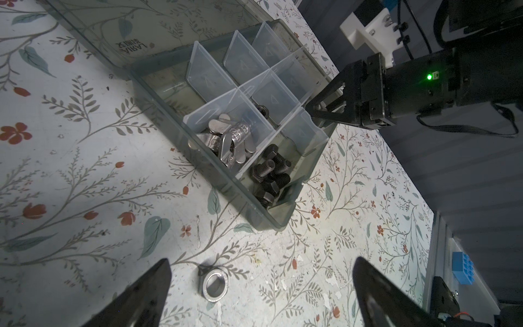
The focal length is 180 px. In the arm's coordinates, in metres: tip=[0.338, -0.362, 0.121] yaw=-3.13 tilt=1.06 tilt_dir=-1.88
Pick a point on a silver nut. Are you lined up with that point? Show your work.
Silver nut: at (214, 285)
Going straight down, the gripper lands at: (209, 272)
Offset right in the picture ≈ 0.008 m
Offset up in the picture ≈ -0.010 m
Picture right, in the arm's axes = (cos(yaw), sin(yaw)) = (cos(-3.13), sin(-3.13)) = (-1.000, -0.012)
Picture up, in the arm's axes = (-sin(yaw), cos(yaw)) = (0.012, -1.000)
Move = offset right × picture right + offset up × picture up = 0.008 × (-1.000, -0.012) + (-0.010) × (0.012, -1.000) = (-0.008, 0.010) m
Target = tip + move = (0.338, -0.362) + (-0.008, 0.010) = (0.330, -0.352) m
Length of the move = √((-0.008)² + 0.010²) = 0.013 m
Lined up (within 0.02 m)? 0.013 < 0.02, so yes
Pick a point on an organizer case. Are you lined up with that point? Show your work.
Organizer case: at (215, 181)
Going straight down, the gripper lands at: (209, 272)
Offset right in the picture ≈ -0.005 m, ignoring height (the point only appears right of the landing spot because of the viewpoint)
Offset up in the picture ≈ 0.078 m
Picture right, in the arm's axes = (cos(yaw), sin(yaw)) = (cos(-3.13), sin(-3.13)) = (-1.000, -0.012)
Picture up, in the arm's axes = (-sin(yaw), cos(yaw)) = (0.012, -1.000)
Move = offset right × picture right + offset up × picture up = -0.005 × (-1.000, -0.012) + 0.078 × (0.012, -1.000) = (0.006, -0.078) m
Target = tip + move = (0.338, -0.362) + (0.006, -0.078) = (0.344, -0.440) m
Length of the move = √(0.006² + (-0.078)²) = 0.078 m
Lined up (within 0.02 m)? 0.078 ≥ 0.02, so no
